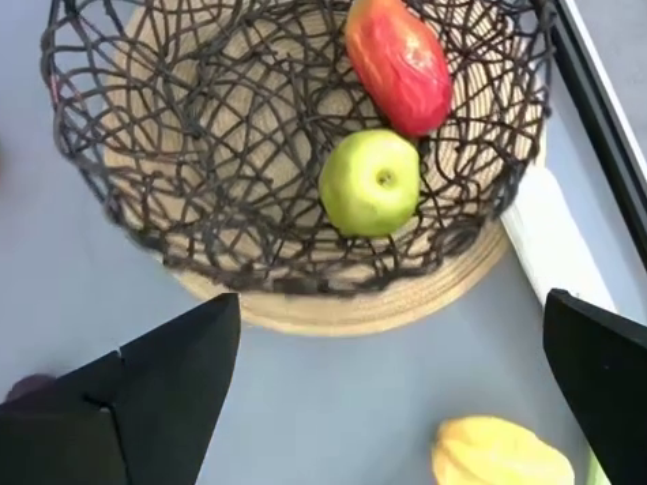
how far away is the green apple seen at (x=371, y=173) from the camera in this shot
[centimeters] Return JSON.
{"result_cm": 29.0}

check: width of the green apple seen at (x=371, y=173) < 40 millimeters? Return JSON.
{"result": false}

